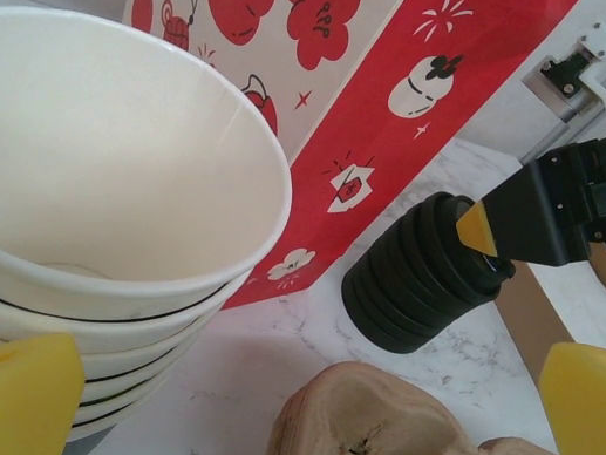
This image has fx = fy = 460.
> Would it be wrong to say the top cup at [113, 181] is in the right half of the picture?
yes
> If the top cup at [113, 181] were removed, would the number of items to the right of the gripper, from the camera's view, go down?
no
